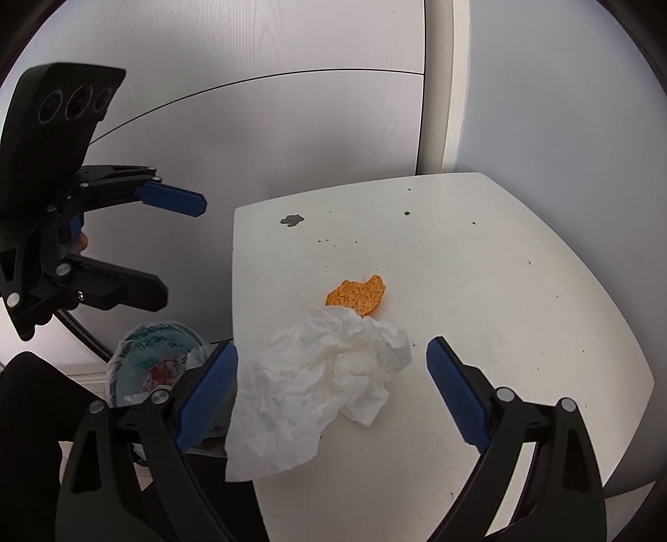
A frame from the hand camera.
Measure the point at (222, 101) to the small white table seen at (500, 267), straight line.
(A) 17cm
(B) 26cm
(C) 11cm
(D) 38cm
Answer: (D)
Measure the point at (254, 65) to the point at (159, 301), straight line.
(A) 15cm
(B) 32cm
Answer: (B)
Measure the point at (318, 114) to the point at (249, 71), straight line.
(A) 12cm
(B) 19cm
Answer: (A)
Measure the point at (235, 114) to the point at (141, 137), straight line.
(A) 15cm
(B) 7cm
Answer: (A)
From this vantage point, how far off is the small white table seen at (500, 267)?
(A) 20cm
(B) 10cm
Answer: (A)
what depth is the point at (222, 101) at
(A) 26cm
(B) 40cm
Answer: (A)
